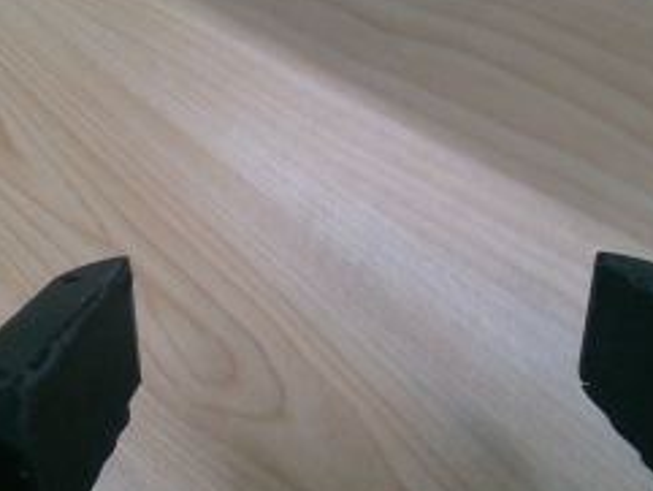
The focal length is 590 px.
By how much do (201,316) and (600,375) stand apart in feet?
0.29

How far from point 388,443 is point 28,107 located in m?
0.15

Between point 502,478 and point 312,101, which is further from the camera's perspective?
point 312,101

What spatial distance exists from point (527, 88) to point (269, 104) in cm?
7.5

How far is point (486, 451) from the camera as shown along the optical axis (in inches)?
4.79

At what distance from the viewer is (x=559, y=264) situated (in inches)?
5.59

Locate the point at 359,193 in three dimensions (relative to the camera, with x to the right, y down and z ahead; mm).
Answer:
(8, -14, 156)

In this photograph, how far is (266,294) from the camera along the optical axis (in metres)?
0.14

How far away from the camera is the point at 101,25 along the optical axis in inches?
7.85

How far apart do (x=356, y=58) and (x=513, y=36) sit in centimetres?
4.9

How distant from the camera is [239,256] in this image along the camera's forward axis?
149 mm

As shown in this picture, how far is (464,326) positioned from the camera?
0.14 m

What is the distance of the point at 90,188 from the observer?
0.537 ft

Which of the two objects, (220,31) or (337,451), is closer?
(337,451)

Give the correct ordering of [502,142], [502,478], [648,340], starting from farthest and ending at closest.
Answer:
[502,142]
[502,478]
[648,340]

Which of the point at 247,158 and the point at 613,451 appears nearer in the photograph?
the point at 613,451

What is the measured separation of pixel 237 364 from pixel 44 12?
0.505 feet

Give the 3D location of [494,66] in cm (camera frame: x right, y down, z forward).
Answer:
(5.0, -5.3, 17.7)

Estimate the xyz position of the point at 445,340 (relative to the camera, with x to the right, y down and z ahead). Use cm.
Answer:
(2.7, 2.1, 13.4)

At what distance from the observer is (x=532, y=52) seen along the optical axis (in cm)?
17.8

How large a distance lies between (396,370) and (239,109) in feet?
0.30

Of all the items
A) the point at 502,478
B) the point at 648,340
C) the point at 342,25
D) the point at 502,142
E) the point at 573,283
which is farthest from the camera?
the point at 342,25

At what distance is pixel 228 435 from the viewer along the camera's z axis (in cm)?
12.7
